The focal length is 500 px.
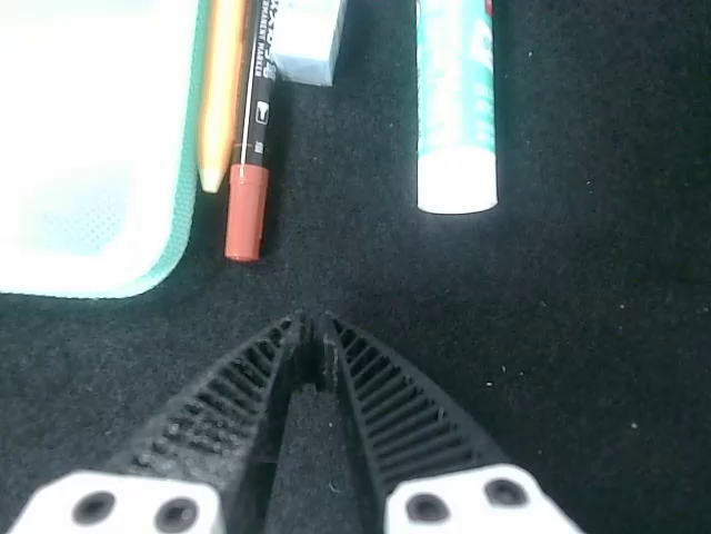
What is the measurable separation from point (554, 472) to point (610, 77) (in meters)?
0.118

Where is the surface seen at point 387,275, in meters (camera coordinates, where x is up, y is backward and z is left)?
(-0.005, -0.153, -0.011)

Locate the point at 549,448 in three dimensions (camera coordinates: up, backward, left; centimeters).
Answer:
(-5.5, -14.9, -5.9)

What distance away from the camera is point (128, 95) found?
0.154m

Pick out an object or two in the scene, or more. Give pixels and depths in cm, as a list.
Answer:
- slim yellow pen [219,100]: 14.4 cm
- marker [247,200]: 14.6 cm
- pale blocky eraser [307,39]: 14.3 cm
- glossy cylindrical glue stick [456,112]: 13.3 cm

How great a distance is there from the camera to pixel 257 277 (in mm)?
155

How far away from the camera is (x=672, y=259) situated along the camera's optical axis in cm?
14.8

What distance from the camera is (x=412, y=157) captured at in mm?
153

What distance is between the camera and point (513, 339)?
0.151m

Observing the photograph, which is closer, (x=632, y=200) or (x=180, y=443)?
(x=180, y=443)

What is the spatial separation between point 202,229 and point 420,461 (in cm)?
10.1

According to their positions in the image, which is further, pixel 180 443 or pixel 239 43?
pixel 239 43

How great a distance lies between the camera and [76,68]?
155 mm

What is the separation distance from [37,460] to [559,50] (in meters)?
0.203

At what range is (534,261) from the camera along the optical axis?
0.495 ft

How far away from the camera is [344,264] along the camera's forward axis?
0.503 ft

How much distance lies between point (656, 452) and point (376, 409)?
102 mm

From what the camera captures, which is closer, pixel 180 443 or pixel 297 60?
pixel 180 443
